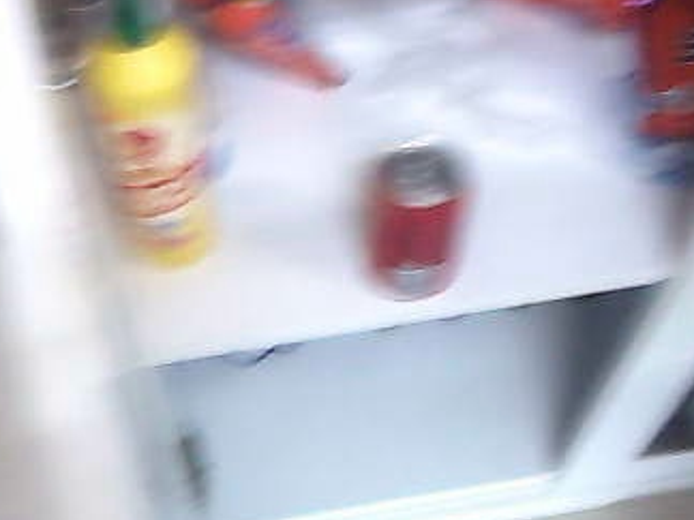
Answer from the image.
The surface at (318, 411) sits 109.3 cm from the camera.
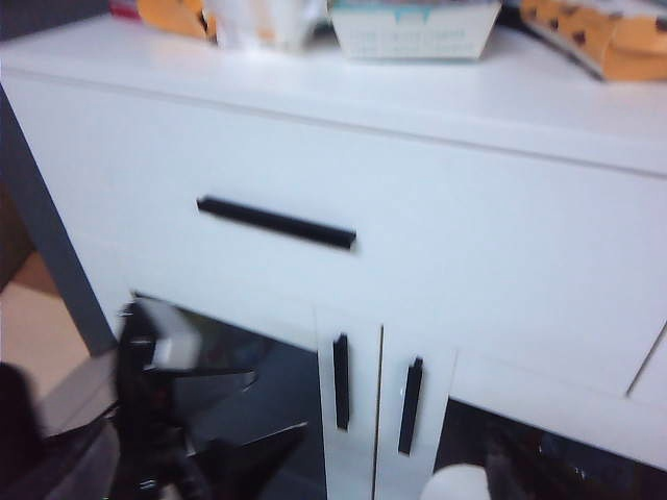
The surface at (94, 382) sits 147.6 cm from the camera.
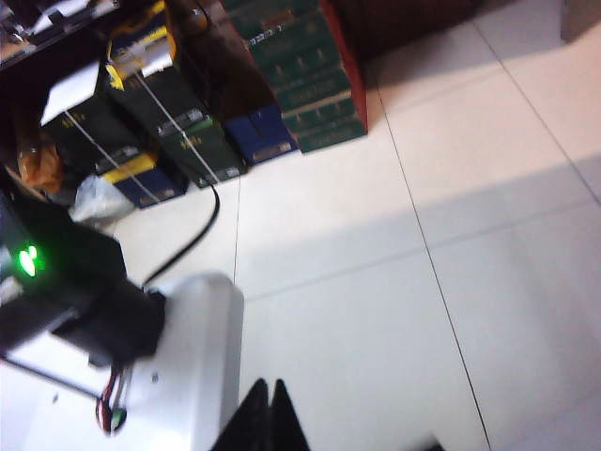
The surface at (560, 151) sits 115.9 cm from the camera.
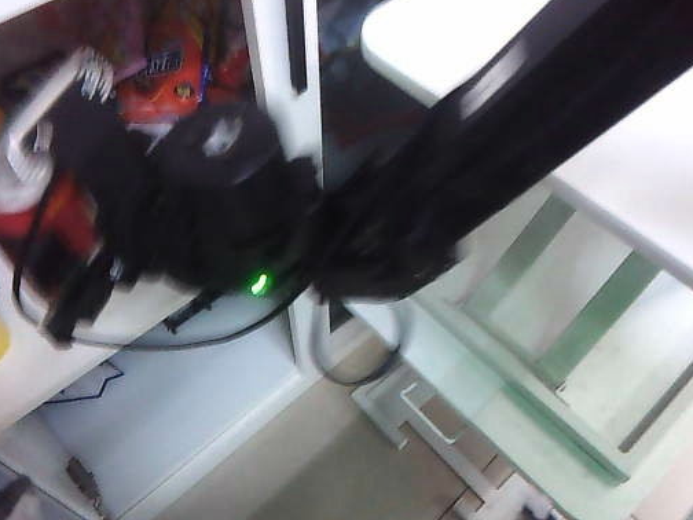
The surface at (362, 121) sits 84.2 cm from the camera.
